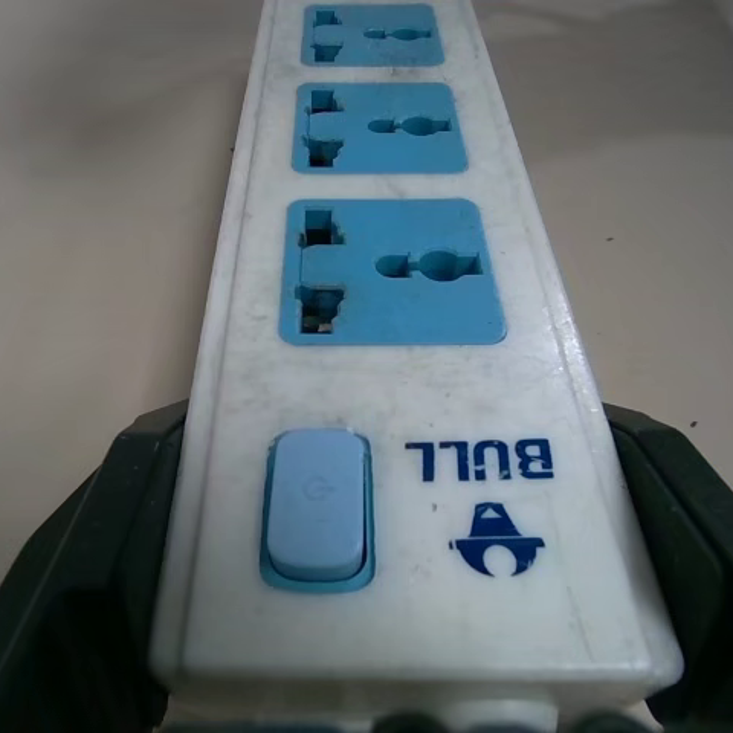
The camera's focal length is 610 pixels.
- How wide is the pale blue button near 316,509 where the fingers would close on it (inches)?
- approximately 0.4 in
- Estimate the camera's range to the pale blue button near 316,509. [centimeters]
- approximately 6.7 cm
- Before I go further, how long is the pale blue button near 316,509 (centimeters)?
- approximately 1.7 cm
